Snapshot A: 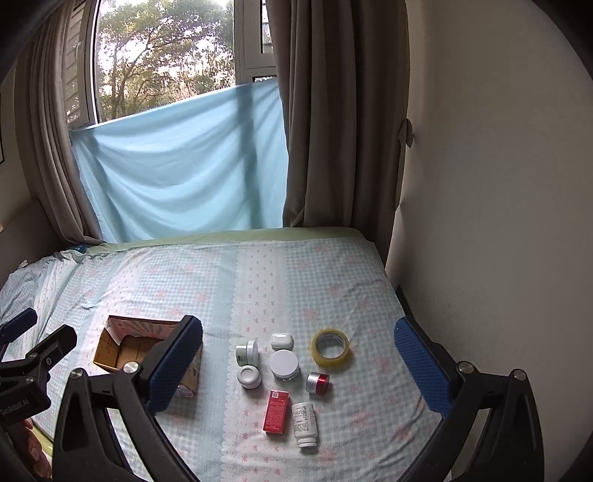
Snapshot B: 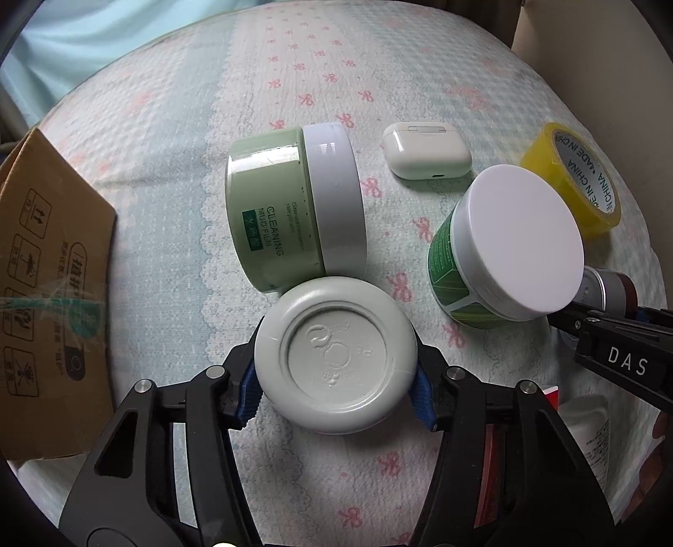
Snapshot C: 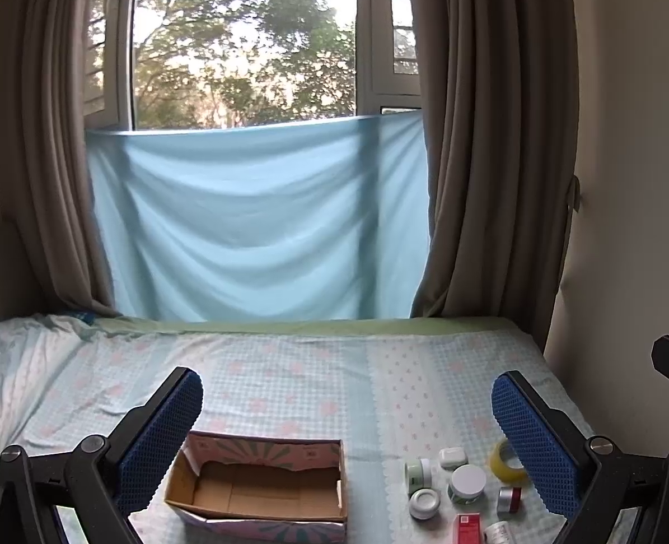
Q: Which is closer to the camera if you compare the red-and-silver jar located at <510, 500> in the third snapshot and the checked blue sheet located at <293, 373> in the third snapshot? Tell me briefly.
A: The red-and-silver jar, by the look of it.
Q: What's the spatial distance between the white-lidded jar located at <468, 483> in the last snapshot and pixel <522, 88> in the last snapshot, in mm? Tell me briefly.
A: About 994 millimeters apart.
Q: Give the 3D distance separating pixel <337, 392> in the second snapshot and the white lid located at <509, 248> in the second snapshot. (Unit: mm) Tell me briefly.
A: It comes to 78 millimeters.
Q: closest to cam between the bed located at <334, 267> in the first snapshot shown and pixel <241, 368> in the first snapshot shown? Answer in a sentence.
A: The nearer one is pixel <241, 368> in the first snapshot shown.
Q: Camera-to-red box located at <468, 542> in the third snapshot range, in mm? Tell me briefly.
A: Depth: 411 millimeters.
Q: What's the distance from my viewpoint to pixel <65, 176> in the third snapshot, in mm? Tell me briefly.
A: Depth: 879 millimeters.
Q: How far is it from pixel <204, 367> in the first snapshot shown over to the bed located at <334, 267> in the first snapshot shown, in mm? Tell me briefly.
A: About 524 millimeters, straight-line.
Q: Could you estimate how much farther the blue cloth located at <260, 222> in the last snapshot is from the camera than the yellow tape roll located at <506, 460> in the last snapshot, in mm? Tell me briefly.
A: 593 millimeters, approximately.
